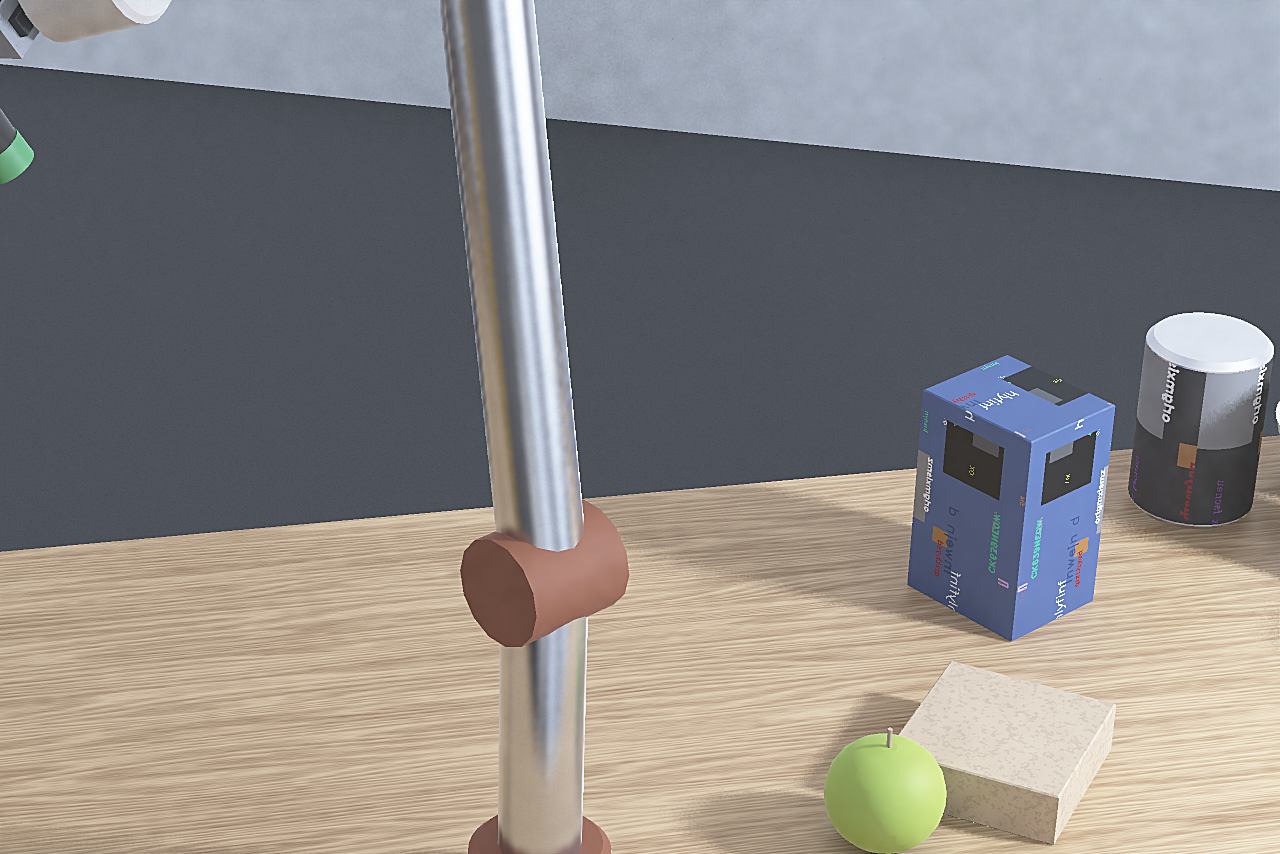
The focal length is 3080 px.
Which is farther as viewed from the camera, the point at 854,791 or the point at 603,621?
the point at 603,621

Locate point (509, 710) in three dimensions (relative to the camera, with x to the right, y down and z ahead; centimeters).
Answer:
(-6.0, 13.0, 141.2)

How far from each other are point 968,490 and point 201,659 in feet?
1.401

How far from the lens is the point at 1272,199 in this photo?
172.56 inches

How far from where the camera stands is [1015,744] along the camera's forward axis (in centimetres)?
155.8

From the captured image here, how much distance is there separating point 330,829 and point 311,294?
8.297 ft

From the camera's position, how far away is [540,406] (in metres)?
1.344

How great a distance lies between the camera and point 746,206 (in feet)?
14.125

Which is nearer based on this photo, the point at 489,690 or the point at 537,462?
the point at 537,462

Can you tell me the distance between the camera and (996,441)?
1.661 meters

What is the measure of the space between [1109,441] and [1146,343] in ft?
0.415

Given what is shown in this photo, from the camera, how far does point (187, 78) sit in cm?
464.9

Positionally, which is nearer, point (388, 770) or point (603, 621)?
point (388, 770)

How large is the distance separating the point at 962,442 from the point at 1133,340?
2.332 meters

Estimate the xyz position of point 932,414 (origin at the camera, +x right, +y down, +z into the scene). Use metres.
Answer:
(0.161, -0.007, 1.693)

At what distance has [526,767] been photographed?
55.91 inches

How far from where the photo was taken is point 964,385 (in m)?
1.698
